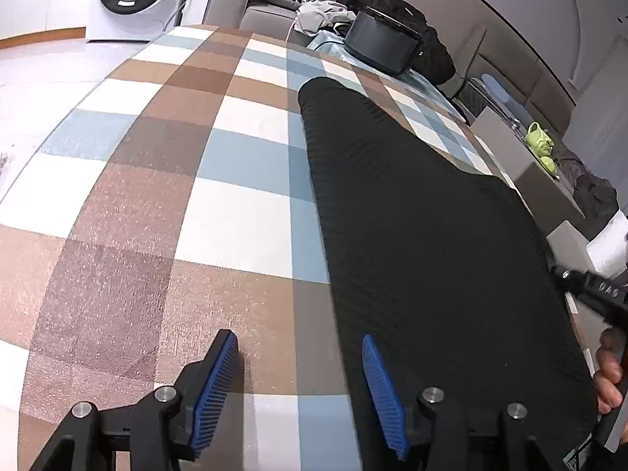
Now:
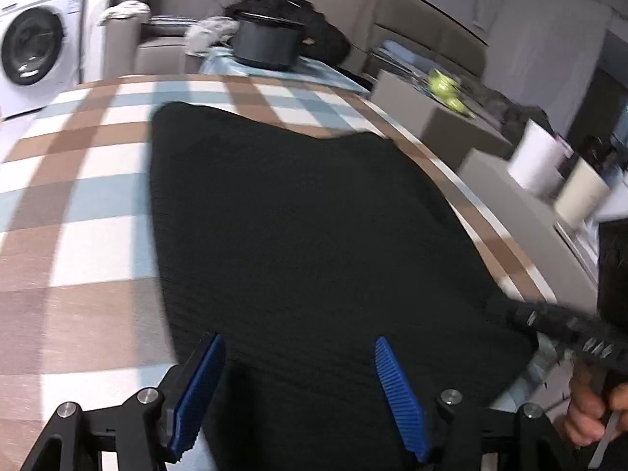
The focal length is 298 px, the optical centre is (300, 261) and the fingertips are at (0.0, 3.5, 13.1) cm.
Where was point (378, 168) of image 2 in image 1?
[507, 217]
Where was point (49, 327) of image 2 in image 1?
[170, 314]
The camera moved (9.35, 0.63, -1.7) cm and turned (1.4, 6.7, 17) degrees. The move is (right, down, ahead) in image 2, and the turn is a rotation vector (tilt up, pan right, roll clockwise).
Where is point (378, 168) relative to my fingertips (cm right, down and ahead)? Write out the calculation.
In image 1: (507, 217)
Lens distortion: too large to triangulate
Depth ≈ 33.6 cm
Right of the camera ≈ 9.3 cm
Down from the camera ≈ -11.2 cm
Offset = (right, down, depth) - fingertips = (9.3, -11.2, 33.6) - (0.0, 3.5, 13.1) = (9.3, -14.7, 20.5) cm
Between the fingers? no
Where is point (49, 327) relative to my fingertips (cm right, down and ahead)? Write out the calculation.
In image 1: (170, 314)
Lens distortion: too large to triangulate
Depth ≈ 13.4 cm
Right of the camera ≈ -15.9 cm
Down from the camera ≈ 4.2 cm
Offset = (right, down, depth) - fingertips = (-15.9, 4.2, 13.4) - (0.0, 3.5, 13.1) = (-15.9, 0.7, 0.3) cm
Between the fingers? no
